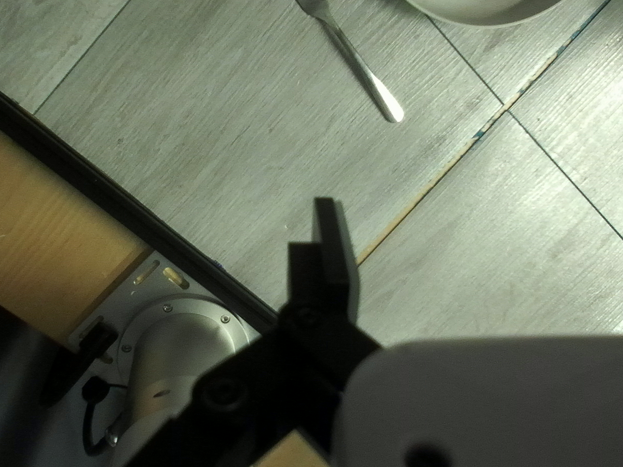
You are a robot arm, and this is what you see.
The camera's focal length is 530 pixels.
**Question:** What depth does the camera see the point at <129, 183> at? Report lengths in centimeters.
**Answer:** That's 45.5 centimeters.

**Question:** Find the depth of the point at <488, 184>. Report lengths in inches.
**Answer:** 20.8 inches or so.

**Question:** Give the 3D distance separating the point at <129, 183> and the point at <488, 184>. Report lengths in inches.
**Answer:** 13.4 inches

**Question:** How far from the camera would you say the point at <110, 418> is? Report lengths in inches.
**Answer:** I'd say 20.4 inches.

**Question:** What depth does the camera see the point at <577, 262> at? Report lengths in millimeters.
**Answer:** 577 millimeters, roughly.

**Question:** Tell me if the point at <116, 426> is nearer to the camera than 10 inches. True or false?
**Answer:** false

